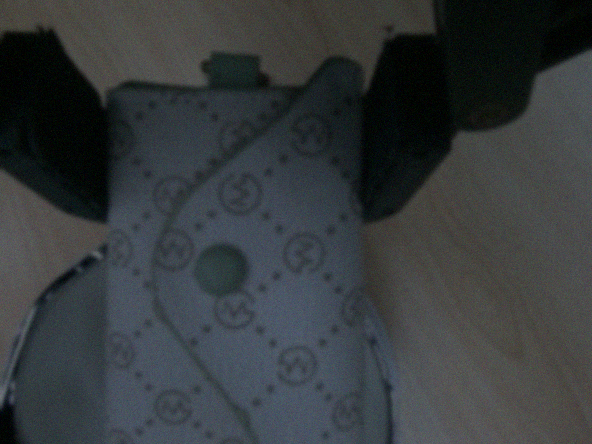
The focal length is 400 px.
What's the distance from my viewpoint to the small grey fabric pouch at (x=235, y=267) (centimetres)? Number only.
8.3
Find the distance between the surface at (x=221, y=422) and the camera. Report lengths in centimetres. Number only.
8.3
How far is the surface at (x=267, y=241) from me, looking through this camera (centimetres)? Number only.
8.4
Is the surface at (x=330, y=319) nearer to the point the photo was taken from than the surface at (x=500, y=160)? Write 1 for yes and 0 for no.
1
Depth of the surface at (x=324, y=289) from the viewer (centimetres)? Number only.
8.5
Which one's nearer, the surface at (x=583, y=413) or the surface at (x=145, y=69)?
surface at (x=583, y=413)
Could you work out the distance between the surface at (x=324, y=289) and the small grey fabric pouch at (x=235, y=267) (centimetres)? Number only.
1.9
